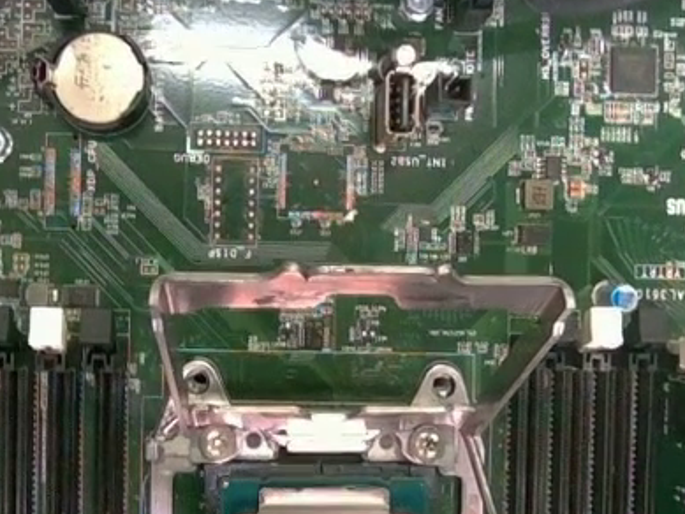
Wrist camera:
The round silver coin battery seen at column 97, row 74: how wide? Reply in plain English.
The round silver coin battery seen at column 97, row 74 measures 0.023 m across.
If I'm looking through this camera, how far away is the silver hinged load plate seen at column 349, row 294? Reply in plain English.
The range from the camera to the silver hinged load plate seen at column 349, row 294 is 0.162 m.
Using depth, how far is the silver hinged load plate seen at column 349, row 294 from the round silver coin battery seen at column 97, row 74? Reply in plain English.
The actual distance between the silver hinged load plate seen at column 349, row 294 and the round silver coin battery seen at column 97, row 74 is close to 0.074 m.
